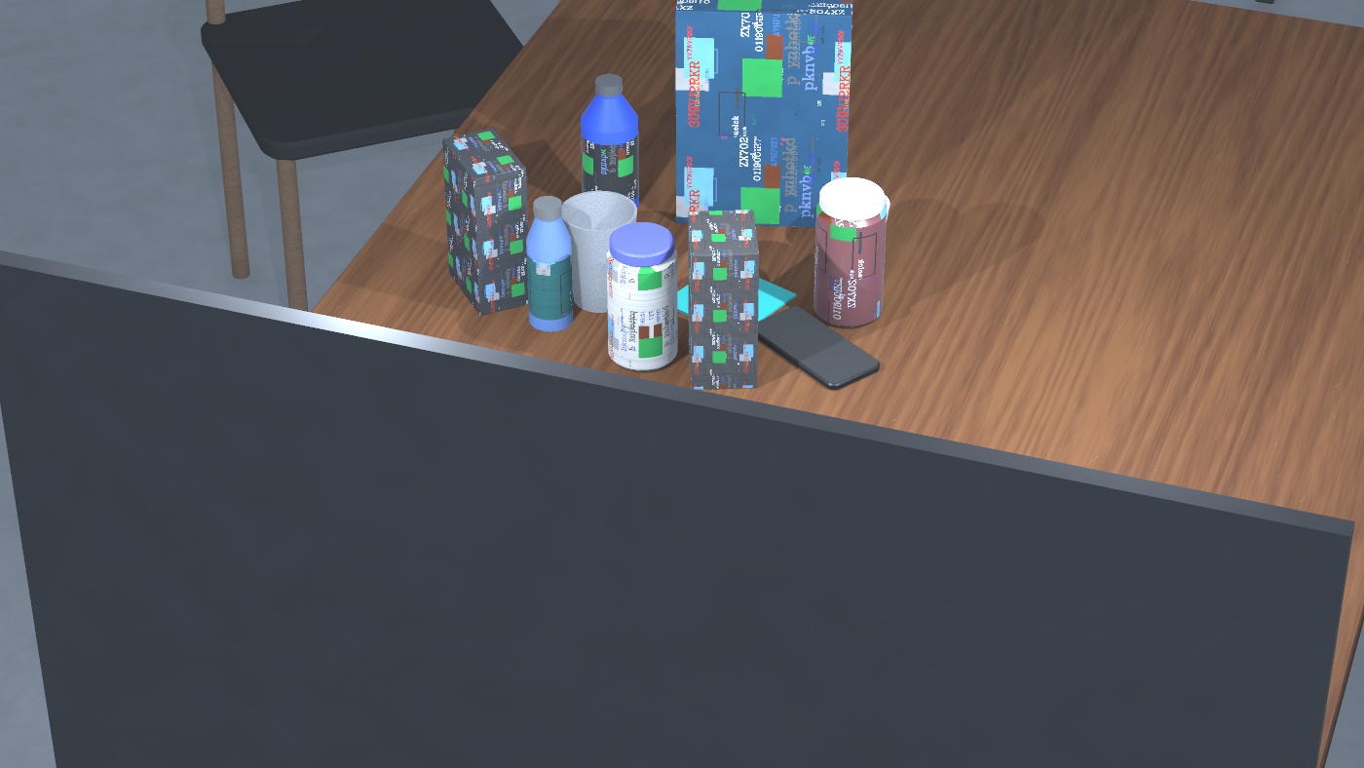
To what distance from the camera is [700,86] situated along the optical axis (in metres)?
3.460

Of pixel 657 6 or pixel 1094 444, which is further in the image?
pixel 657 6

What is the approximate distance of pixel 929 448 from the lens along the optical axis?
8.171ft

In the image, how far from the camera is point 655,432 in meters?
2.571

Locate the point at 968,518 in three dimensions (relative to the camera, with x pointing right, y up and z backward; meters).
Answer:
(0.230, -0.108, -2.511)

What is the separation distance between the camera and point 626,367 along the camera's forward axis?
10.887ft

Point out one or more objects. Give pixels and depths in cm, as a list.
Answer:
- jar (642,296): 326.2 cm

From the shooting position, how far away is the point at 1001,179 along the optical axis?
3642mm

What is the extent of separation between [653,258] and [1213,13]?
1073mm

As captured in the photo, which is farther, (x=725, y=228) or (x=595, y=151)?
(x=595, y=151)

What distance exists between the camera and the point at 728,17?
3409mm

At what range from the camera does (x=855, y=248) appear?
10.913ft

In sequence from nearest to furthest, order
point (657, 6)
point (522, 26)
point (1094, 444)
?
point (1094, 444) → point (657, 6) → point (522, 26)

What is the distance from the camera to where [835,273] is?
3.349 metres

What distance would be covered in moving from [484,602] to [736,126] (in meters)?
0.916

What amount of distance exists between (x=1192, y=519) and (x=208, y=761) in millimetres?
1035

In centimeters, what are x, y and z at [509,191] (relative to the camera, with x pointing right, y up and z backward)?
(-18.4, 20.5, -333.7)

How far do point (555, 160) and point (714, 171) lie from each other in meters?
0.244
